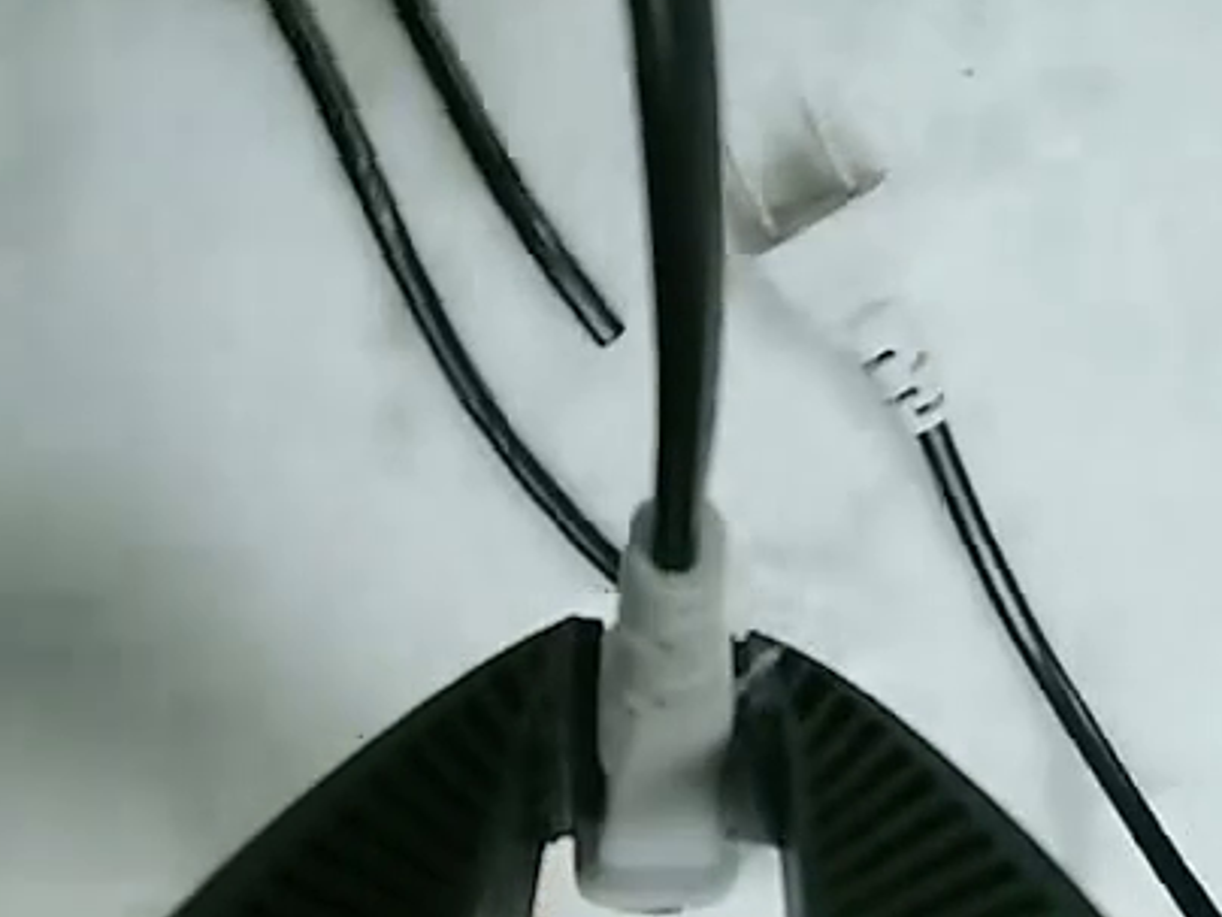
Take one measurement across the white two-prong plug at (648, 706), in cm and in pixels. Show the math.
Actual size: about 1.2 cm
Endpoints: (600, 702), (733, 714)
Apparent size = sqrt((733 - 600)^2 + (714 - 702)^2) = 134 px
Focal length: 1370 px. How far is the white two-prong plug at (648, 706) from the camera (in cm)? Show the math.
Distance from the camera = focal length * actual size / apparent size = 1370 * 1.2 / 134 = 12.3 cm
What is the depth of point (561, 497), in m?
0.220
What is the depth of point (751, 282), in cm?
21.0
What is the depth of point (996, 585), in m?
0.226
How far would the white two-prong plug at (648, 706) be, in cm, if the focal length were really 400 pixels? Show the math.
Distance from the camera = focal length * actual size / apparent size = 400 * 1.2 / 134 = 3.6 cm
